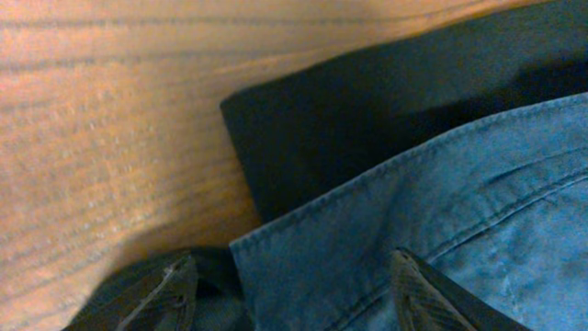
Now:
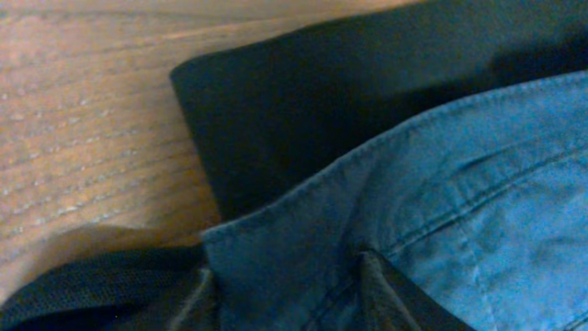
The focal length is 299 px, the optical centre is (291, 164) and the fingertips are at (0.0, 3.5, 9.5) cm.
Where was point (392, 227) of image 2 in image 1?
[424, 239]
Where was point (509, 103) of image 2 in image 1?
[535, 119]
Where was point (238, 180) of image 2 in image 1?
[276, 194]
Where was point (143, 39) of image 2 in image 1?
[198, 74]
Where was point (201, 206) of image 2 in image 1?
[247, 217]
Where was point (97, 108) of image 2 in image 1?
[162, 133]
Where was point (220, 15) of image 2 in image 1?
[262, 50]
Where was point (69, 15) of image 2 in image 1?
[140, 58]
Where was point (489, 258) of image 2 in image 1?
[519, 269]
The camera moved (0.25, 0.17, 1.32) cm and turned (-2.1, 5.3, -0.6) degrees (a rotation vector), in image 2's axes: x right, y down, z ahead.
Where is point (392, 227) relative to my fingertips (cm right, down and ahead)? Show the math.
Same point in image 1: (424, 239)
Lens distortion: small
Corrected for the turn = (424, 239) rotated by (2.1, -5.3, 0.6) degrees = (390, 226)
Parallax in x = 390 - 392 = -2 px, too small to triangulate
Depth ≈ 10.1 cm
Right of the camera = (x - centre x) · depth / focal length = (392 - 291) · 10.1 / 299 = 3.4 cm
Down from the camera = (y - centre y) · depth / focal length = (227 - 164) · 10.1 / 299 = 2.1 cm
From the fingertips = (right, down, depth) - fingertips = (3.4, 2.1, 10.1) - (0.0, 3.5, 9.5) = (3.4, -1.4, 0.6) cm
Between the fingers? maybe
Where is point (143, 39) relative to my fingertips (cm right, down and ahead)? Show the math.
Same point in image 1: (198, 74)
Lens distortion: small
Corrected for the turn = (198, 74) rotated by (2.1, -5.3, 0.6) degrees = (166, 57)
Parallax in x = 166 - 143 = 23 px
Pixels from centre = 166 - 291 = -125 px
Depth = (focal length · move right - pixels from centre · move ahead) / parallax = (299 · 0.25 - (-125) · 1.32) / 23 = (74.75 - (-165)) / 23 = 239.75 / 23 = 10.4 cm
Right of the camera = (x - centre x) · depth / focal length = (143 - 291) · 10.4 / 299 = -5.1 cm
Down from the camera = (y - centre y) · depth / focal length = (39 - 164) · 10.4 / 299 = -4.3 cm
From the fingertips = (right, down, depth) - fingertips = (-5.1, -4.3, 10.4) - (0.0, 3.5, 9.5) = (-5.1, -7.8, 0.9) cm
Between the fingers? no
